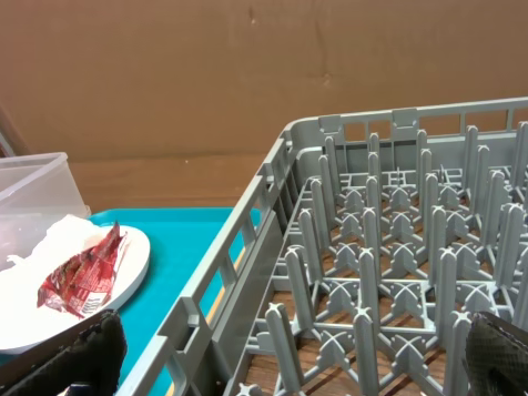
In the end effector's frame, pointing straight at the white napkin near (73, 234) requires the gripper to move down.
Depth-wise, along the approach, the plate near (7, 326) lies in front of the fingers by 20.0 cm.
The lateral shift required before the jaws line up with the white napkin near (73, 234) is 27.7 cm to the left.
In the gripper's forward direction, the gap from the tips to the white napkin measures 31.4 cm.
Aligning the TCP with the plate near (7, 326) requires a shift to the left.
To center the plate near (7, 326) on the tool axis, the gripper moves 29.1 cm to the left and 19.6 cm down.
